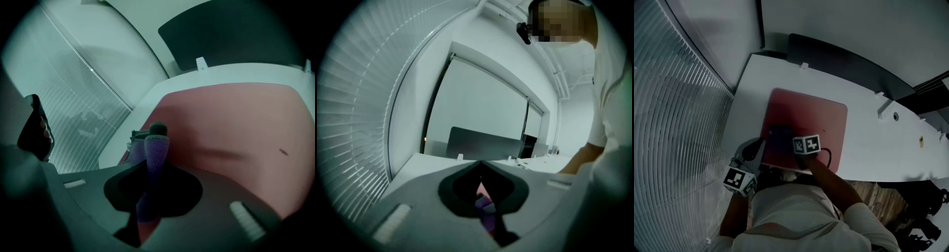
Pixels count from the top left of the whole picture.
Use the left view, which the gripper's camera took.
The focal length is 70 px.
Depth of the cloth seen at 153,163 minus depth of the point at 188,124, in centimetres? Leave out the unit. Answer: -5.6
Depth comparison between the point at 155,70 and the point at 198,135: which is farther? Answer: point at 155,70
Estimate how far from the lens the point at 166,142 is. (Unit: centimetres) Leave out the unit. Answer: 9.1
